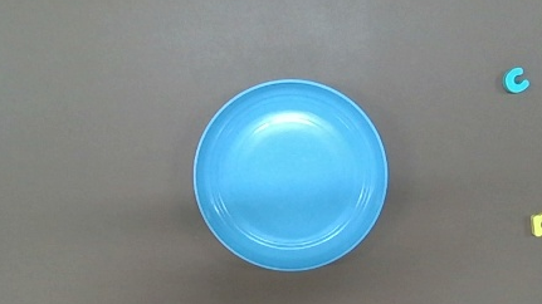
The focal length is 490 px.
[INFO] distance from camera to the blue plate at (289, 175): 51.6 cm
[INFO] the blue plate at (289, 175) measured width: 19.9 cm
